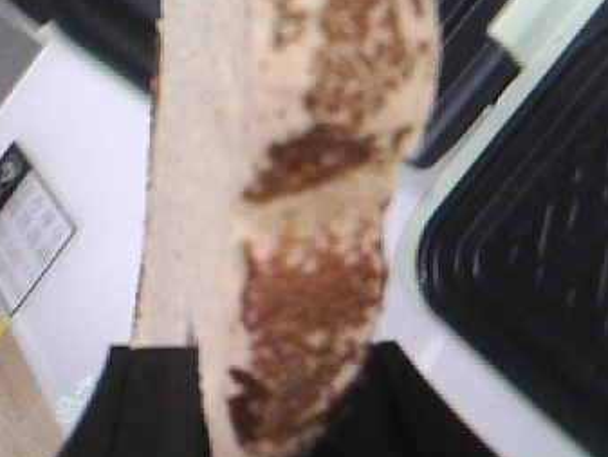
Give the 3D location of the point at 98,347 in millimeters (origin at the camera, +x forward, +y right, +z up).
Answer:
(508, -118, -68)

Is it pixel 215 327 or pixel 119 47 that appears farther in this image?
pixel 119 47

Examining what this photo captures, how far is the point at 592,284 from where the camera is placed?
0.963 ft

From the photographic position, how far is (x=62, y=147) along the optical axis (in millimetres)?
596

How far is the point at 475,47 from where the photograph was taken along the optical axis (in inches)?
13.06

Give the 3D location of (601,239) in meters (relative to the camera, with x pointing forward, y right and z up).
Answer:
(0.298, 0.096, -0.003)

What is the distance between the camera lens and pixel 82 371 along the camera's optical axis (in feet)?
1.68

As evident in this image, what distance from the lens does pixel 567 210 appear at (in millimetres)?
307

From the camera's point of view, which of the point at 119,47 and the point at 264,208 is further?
the point at 119,47

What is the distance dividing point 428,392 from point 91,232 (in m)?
0.46

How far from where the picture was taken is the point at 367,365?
111mm

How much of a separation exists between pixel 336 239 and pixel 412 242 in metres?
0.24

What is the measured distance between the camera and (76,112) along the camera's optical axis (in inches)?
23.66

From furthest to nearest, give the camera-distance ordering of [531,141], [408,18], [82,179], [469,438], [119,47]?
[82,179] > [531,141] > [119,47] > [469,438] > [408,18]

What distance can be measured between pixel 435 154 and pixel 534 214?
1.79 inches

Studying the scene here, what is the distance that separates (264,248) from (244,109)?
0.01 metres

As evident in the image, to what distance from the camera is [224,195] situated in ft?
0.32

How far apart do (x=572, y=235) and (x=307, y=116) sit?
0.24 m

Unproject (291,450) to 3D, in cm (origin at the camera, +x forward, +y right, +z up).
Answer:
(10.3, -0.2, -2.5)

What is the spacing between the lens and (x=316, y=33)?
8.2 centimetres

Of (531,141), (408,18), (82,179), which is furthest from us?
(82,179)

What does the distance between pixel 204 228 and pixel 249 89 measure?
32mm

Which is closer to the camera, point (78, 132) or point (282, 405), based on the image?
point (282, 405)
